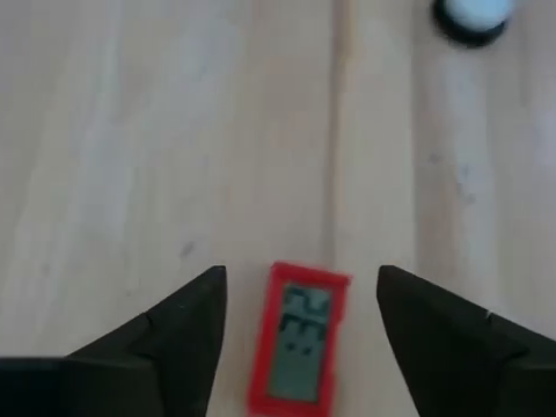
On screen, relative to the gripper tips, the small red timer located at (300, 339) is lower.
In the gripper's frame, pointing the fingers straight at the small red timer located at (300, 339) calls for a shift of 0.4 centimetres to the right and 4.6 centimetres down.
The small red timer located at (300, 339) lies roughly 5.5 centimetres from the fingertips.
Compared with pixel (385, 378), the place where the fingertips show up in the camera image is higher.
